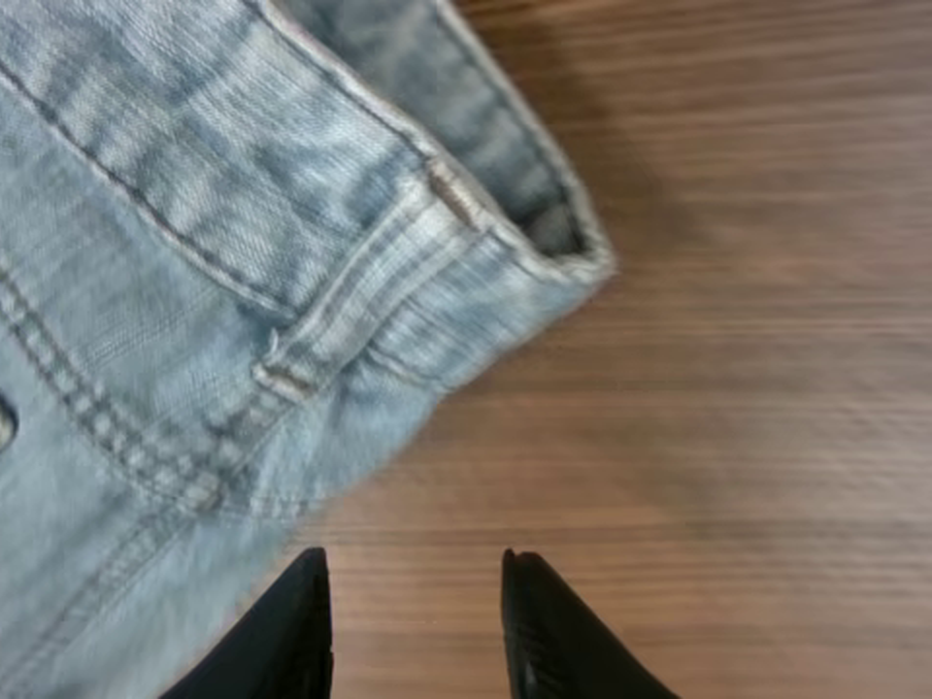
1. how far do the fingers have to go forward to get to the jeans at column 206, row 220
Estimated 7.6 centimeters.
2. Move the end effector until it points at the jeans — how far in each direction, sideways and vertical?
Move 5.3 centimeters to the left and 3.7 centimeters up.
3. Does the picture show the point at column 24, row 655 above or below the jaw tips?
In the picture, the point at column 24, row 655 is below the jaw tips.
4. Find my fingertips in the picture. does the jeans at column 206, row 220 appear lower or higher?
The jeans at column 206, row 220 is higher in the picture.
